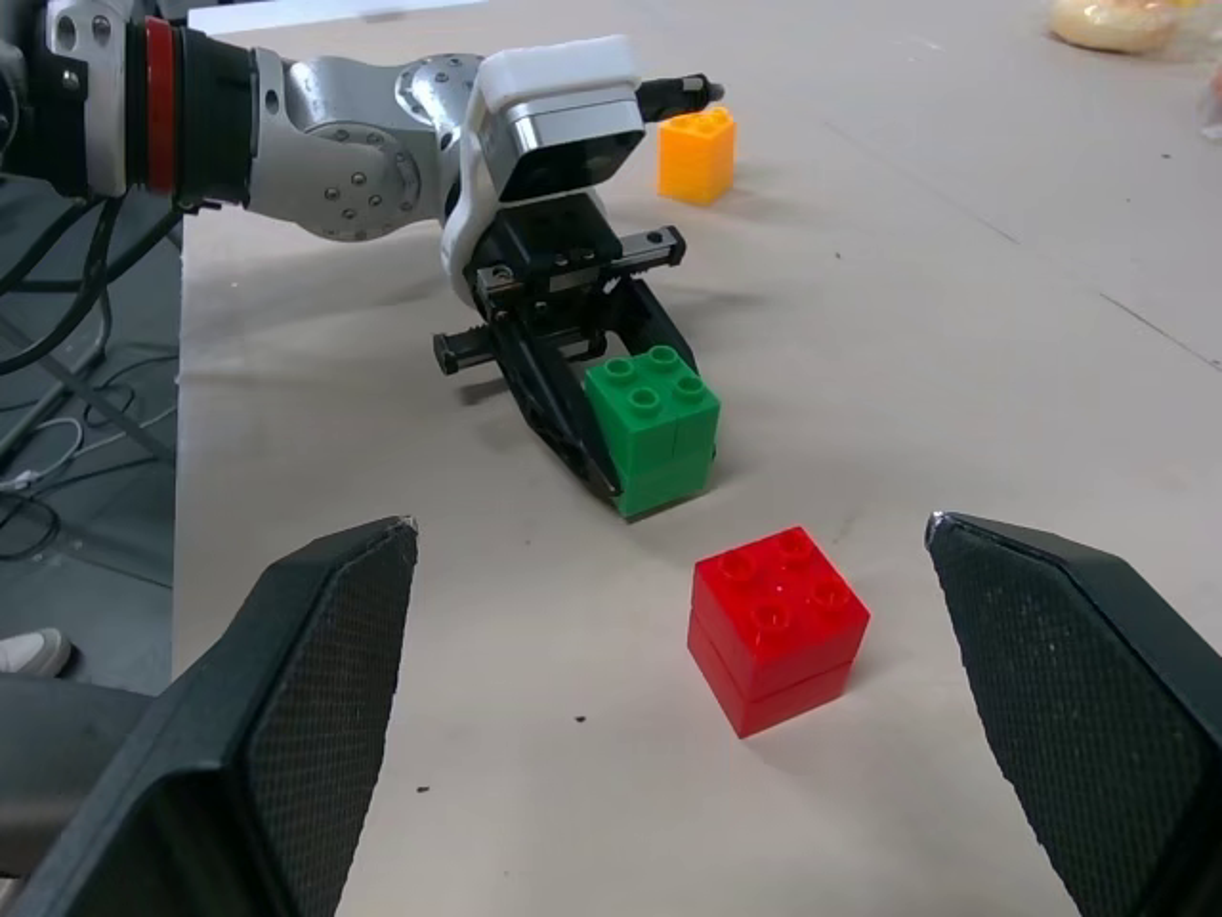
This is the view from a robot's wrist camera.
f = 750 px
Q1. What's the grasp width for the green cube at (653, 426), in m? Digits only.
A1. 0.035

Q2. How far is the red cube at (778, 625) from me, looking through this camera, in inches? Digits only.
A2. 6.7

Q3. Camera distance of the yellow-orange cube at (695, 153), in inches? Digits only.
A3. 14.3

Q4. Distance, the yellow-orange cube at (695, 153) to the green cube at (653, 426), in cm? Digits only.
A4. 20.6

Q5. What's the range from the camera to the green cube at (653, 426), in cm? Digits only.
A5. 21.6

